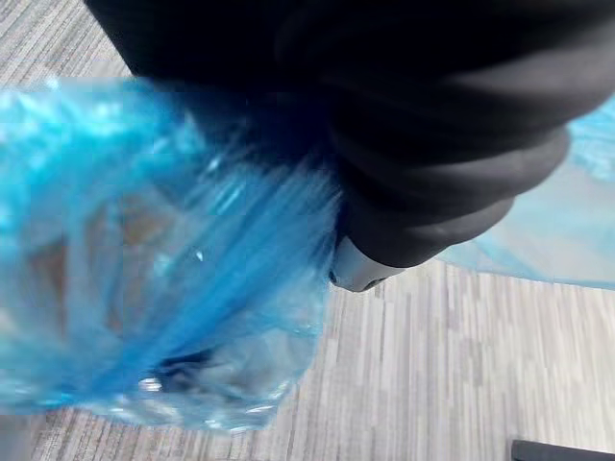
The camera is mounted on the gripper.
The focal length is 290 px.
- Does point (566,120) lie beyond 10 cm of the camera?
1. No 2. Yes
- 1.
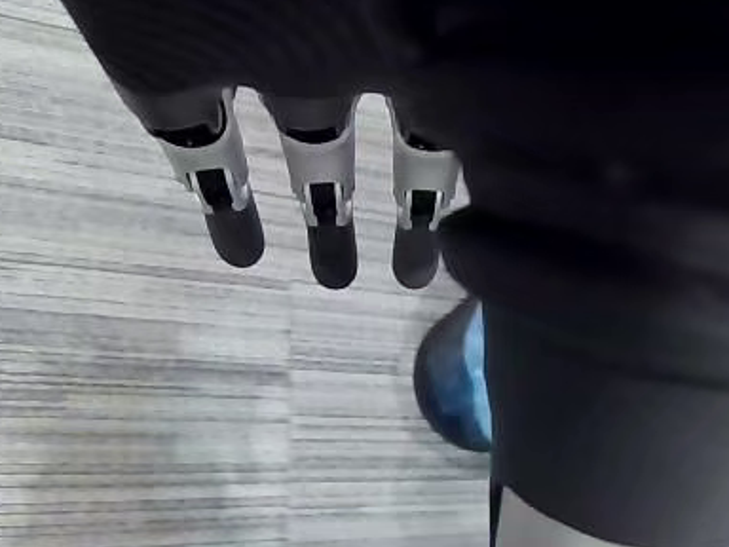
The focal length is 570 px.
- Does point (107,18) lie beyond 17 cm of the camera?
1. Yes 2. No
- 2.
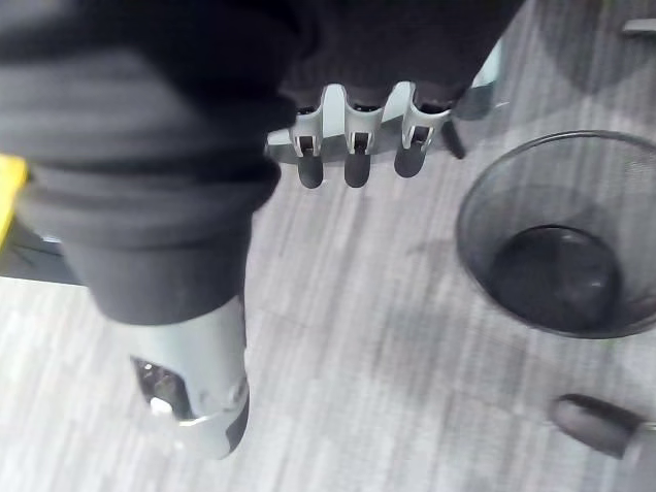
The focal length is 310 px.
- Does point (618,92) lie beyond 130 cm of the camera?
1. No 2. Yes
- 1.
